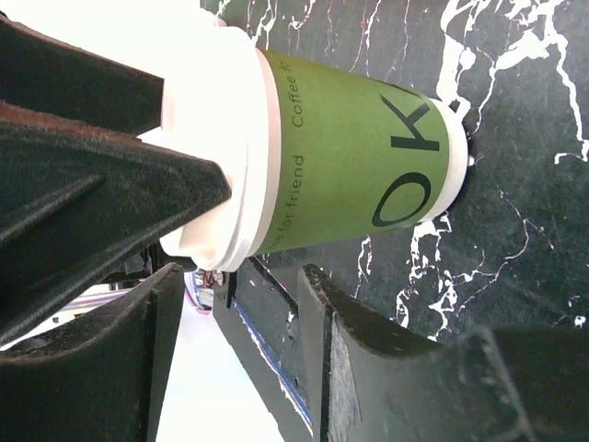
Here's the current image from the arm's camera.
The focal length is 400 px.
Looking through the camera, pixel column 134, row 276 is about 17.2in away.
The z-distance from the camera to pixel column 300, row 29 is 11.4in.
From the lens, pixel column 562, row 29 is about 5.8in away.
From the viewpoint of this photo, pixel column 344, row 352 is 3.0in away.
The distance from the camera to pixel column 38, row 250 comes out to 3.9in.
Between pixel column 38, row 250 and pixel column 345, row 200, the distance is 3.8in.
The segment joining pixel column 562, row 29 and pixel column 344, row 352 has a length of 5.6in.
Of pixel column 345, row 200 and pixel column 460, row 132, nearest the camera position is pixel column 345, row 200.
